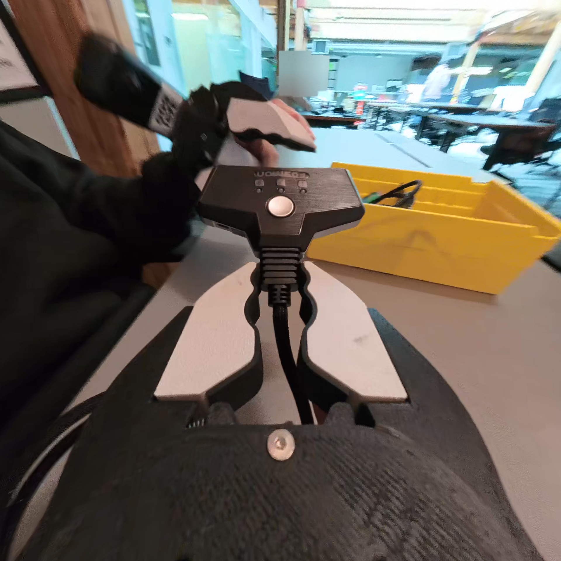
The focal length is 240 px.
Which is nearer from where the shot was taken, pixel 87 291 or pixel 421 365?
pixel 421 365

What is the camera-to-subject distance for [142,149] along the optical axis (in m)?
0.716

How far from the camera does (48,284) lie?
21.0 cm

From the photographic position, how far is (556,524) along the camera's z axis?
0.484 ft

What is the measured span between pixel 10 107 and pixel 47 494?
9.220ft

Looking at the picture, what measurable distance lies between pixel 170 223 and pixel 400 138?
1486mm

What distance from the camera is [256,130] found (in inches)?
7.75

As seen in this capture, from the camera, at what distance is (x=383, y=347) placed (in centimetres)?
7.7

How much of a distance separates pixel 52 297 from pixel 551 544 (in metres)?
0.398

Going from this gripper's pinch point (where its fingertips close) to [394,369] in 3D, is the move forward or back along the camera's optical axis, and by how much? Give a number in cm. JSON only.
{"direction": "back", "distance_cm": 7.5}

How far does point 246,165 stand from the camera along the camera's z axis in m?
0.245

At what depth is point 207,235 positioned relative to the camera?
0.426 meters

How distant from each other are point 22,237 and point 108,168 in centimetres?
61.2

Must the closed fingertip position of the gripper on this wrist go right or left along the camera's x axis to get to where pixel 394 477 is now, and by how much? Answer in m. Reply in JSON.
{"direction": "right", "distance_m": 0.022}

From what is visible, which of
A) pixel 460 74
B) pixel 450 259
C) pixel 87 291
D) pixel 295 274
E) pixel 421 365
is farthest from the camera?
pixel 460 74

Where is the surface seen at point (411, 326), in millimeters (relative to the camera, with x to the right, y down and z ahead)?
(151, 53, 272)

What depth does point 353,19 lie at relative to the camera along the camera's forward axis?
462.3 cm

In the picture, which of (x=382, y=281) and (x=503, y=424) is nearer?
(x=503, y=424)

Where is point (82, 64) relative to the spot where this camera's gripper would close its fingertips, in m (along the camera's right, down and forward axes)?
(-0.136, -0.140, 0.017)

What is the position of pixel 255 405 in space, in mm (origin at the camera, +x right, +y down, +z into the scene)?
(-21, 105, 198)

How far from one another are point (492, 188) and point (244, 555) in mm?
543

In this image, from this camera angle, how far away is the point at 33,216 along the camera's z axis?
25.3 centimetres

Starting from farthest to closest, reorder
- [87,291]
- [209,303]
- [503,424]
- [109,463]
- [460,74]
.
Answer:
[460,74], [87,291], [503,424], [209,303], [109,463]

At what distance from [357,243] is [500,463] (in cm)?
25.0

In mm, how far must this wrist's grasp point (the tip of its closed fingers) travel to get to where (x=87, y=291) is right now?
233

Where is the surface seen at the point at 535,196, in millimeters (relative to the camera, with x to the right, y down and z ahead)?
(3228, -1060, 2981)

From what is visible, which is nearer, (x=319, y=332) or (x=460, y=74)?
(x=319, y=332)
